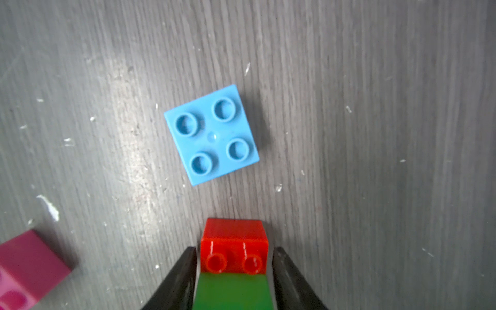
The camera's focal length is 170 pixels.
The light blue brick seen at (x=209, y=127) is how far from the camera, in metres? Digits only.
0.072
Please work out how wide the light blue brick seen at (x=209, y=127) is. Report lengths in metres. Digits only.
0.031
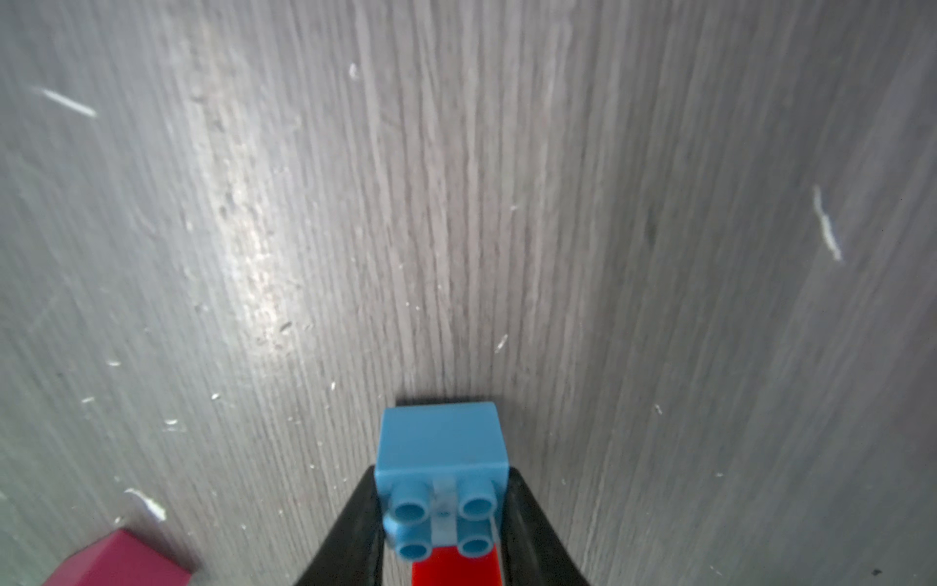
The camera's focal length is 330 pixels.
The pink square brick seen at (x=115, y=562) is how far from the camera, in metres? Digits only.
0.106
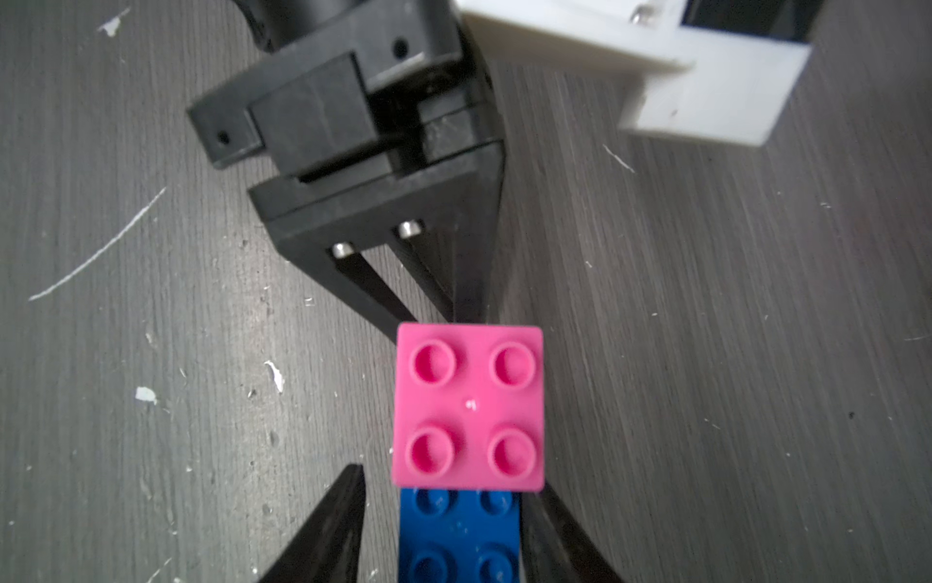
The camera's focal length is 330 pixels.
The pink brick is how far from the camera, in metres? Digits only.
0.070
